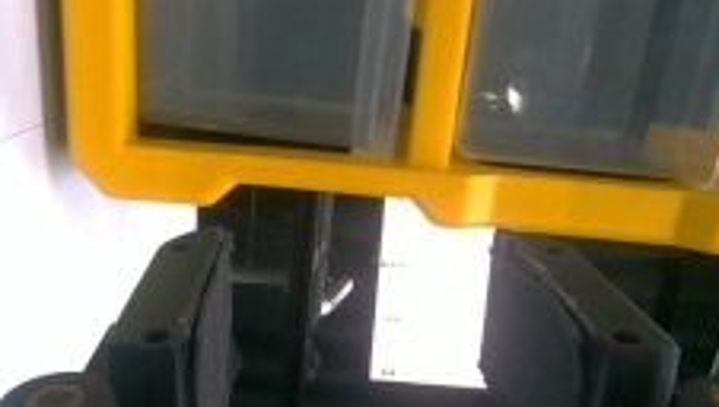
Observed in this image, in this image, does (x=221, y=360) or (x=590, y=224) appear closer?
(x=221, y=360)

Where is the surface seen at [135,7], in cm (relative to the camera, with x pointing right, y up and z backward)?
(-6.5, 5.6, -20.0)

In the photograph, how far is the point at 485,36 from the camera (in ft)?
0.654

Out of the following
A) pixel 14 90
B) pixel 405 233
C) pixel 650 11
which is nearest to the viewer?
pixel 14 90

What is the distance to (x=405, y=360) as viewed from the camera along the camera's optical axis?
1.744m

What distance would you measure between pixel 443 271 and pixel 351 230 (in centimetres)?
31.1

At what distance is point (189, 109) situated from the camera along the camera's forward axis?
21.0 centimetres

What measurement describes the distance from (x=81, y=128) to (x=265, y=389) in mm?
2020

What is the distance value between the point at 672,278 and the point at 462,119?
226.6 cm

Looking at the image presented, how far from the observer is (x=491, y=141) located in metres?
0.208

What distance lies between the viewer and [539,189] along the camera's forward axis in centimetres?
20.6

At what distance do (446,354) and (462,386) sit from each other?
97 mm

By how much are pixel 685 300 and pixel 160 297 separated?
242.7 centimetres

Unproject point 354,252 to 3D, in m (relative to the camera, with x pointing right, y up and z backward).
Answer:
(-0.016, -0.141, -1.925)

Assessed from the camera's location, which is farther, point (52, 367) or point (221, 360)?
point (52, 367)

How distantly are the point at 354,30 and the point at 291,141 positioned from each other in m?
0.038

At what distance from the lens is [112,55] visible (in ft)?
0.626

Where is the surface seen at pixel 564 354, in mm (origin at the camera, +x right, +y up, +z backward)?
(24, -18, -83)

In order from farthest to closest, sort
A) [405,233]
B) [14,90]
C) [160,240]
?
[405,233] > [160,240] > [14,90]

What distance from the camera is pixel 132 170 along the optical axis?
200mm

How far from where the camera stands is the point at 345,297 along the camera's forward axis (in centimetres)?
190.8

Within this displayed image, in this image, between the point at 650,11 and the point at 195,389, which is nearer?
the point at 195,389

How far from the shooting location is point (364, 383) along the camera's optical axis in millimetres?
1771
